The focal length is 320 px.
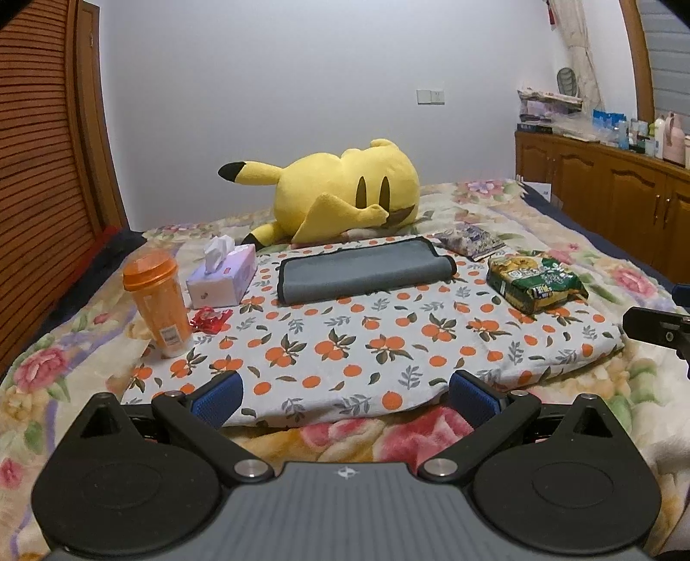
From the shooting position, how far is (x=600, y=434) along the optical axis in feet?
0.22

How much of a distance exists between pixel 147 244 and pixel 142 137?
1.21 m

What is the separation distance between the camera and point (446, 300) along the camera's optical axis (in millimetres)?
483

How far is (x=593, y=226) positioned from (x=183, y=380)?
175.4 centimetres

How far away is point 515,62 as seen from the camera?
146.8 centimetres

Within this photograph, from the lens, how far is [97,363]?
41.6 cm

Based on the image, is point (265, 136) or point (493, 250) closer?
point (493, 250)

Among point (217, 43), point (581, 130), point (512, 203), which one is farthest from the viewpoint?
point (217, 43)

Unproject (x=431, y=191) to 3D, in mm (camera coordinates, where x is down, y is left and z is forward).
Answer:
(-393, -305, 1103)

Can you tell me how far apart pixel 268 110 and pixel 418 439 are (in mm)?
1825

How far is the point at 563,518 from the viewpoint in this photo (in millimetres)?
37

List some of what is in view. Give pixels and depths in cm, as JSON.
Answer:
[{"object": "tissue box", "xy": [224, 276], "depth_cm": 50.8}, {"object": "purple packet", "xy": [470, 240], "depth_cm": 62.0}, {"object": "red wrapper", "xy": [211, 319], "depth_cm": 47.3}, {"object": "green snack bag", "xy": [535, 283], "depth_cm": 42.6}, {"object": "yellow plush toy", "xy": [341, 194], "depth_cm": 77.2}, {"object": "grey towel", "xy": [362, 270], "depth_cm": 55.5}]

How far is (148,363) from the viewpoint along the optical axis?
40.0cm

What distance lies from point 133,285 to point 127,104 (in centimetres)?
191.2

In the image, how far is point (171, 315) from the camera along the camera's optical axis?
1.280 ft

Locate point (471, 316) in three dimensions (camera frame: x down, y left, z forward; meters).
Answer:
(0.024, -0.176, 0.436)

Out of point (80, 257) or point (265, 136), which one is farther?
point (265, 136)

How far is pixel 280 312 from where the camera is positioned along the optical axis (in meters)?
0.50
